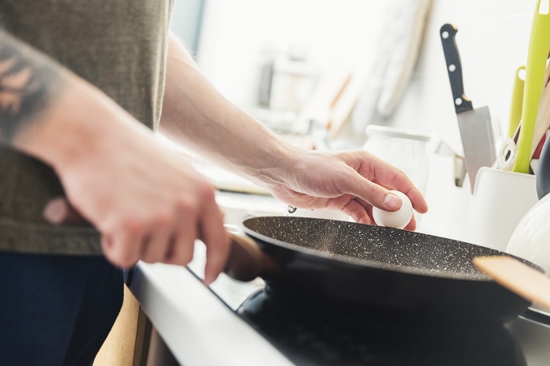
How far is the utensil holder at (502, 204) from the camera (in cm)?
74.1
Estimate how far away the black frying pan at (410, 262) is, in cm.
43.1
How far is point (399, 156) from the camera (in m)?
0.984
